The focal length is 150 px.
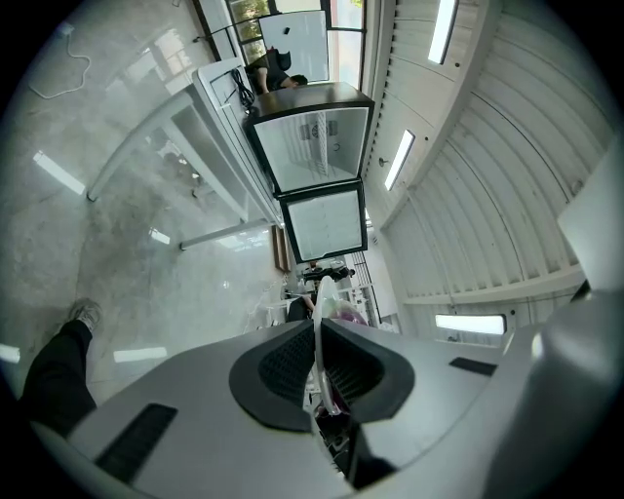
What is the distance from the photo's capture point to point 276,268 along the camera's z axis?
3.070m

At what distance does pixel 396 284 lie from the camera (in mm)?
3357

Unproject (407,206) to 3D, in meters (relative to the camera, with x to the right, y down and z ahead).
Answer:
(1.918, -0.866, 2.654)

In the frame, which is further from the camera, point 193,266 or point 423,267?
point 423,267

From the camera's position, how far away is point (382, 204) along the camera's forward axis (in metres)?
3.580

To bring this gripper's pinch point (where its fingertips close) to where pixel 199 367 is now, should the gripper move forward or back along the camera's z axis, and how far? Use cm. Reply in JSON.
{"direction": "back", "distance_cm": 6.5}

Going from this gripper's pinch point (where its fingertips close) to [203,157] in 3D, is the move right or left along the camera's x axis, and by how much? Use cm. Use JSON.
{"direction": "left", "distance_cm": 45.3}

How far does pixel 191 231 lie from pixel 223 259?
1.530 feet

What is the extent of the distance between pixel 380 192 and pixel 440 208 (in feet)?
6.381

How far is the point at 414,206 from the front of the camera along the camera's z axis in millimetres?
2319

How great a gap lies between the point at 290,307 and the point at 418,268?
8.682 ft

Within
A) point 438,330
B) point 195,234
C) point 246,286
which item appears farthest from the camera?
point 438,330

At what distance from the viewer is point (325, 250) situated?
0.888 m

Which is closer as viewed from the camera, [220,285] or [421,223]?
[220,285]

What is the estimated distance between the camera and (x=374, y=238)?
13.352ft

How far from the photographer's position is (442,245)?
76.49 inches

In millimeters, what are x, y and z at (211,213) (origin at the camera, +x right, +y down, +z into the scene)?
(-1010, -343, 1275)

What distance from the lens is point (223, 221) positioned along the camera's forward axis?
1483 millimetres

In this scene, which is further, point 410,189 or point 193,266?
point 410,189

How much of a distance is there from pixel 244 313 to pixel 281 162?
1.583m

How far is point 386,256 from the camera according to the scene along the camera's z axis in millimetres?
3603

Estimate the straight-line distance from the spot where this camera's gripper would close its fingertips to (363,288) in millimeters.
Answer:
3418

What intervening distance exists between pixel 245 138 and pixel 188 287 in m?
1.041

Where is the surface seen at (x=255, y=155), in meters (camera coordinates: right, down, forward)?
(-0.244, -0.399, 0.548)

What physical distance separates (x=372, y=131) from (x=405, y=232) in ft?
8.211

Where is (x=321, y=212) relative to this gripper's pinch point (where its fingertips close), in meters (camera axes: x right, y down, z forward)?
(0.037, -0.249, 0.685)

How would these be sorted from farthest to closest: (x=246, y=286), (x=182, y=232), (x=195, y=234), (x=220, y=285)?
(x=246, y=286) > (x=220, y=285) > (x=195, y=234) > (x=182, y=232)
